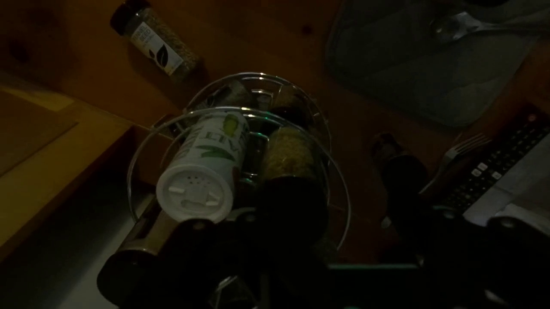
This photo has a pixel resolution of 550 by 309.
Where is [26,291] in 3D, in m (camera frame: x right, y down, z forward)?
(-0.242, 0.131, 0.305)

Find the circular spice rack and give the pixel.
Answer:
(255, 112)

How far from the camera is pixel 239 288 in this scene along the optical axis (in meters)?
0.111

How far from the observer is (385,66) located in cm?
35.7

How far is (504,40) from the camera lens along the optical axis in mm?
337

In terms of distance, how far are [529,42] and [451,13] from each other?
0.337ft

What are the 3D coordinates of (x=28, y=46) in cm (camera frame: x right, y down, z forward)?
(-29.3, -12.9, 37.1)

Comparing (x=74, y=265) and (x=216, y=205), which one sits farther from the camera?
(x=74, y=265)

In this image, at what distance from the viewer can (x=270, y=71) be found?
37.3cm

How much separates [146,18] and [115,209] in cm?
25.3

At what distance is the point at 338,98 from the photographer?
1.262 ft

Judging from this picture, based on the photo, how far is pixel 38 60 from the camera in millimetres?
378

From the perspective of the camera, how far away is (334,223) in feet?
1.528

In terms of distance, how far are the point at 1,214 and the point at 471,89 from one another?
46.9cm

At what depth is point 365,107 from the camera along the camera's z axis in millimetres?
388

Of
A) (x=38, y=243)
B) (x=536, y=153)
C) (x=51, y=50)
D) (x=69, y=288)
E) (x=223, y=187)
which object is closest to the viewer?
(x=223, y=187)

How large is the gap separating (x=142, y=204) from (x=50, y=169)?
0.167 meters

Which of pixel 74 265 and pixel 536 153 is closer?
pixel 74 265
